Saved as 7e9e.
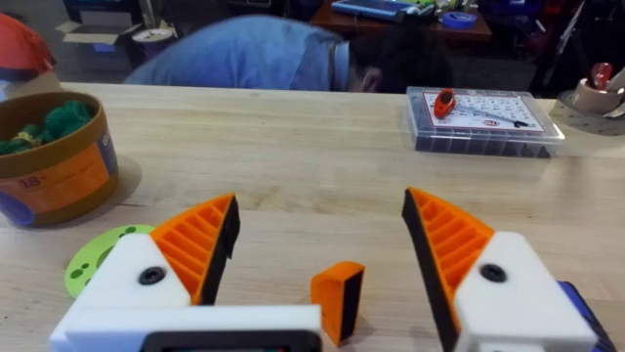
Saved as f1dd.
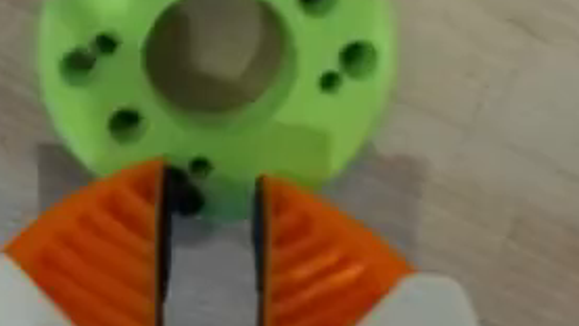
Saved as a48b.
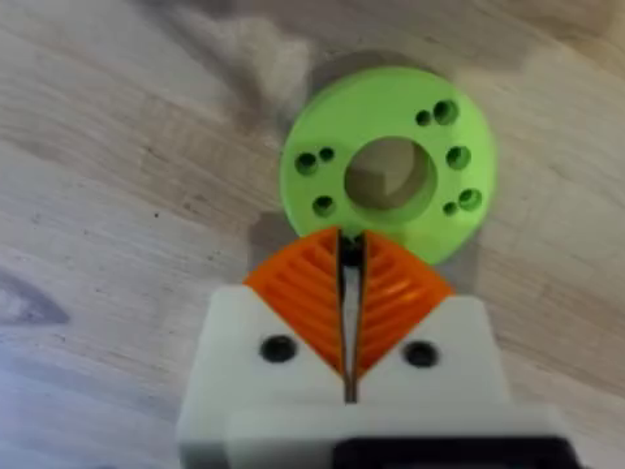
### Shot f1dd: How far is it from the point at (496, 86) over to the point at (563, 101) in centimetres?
About 2.1 cm.

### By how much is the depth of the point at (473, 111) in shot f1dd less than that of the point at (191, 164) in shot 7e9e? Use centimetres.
24.2 cm.

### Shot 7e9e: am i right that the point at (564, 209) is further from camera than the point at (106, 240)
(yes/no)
Yes.

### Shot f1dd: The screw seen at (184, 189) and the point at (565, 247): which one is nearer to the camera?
The screw seen at (184, 189).

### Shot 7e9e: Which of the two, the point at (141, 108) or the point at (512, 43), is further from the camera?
The point at (512, 43).

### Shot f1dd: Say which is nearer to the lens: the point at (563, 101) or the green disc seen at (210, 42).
The green disc seen at (210, 42).

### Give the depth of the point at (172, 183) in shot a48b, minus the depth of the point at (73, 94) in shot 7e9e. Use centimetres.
-20.7 cm.

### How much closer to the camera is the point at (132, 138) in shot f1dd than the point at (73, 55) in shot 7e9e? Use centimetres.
264.9 cm.

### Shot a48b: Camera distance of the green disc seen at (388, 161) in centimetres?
About 20.6 cm.

